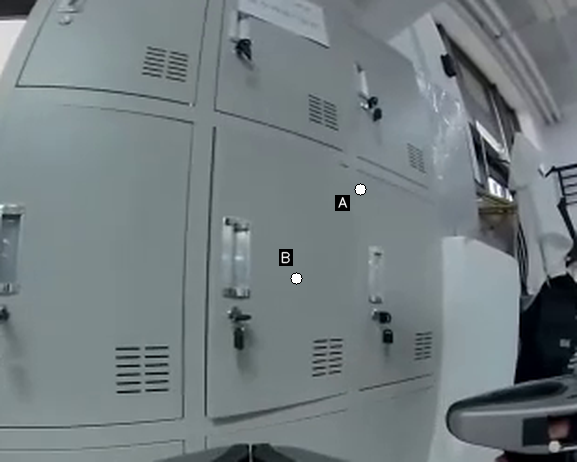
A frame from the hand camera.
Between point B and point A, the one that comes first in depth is point B.
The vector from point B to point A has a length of 23.5 centimetres.
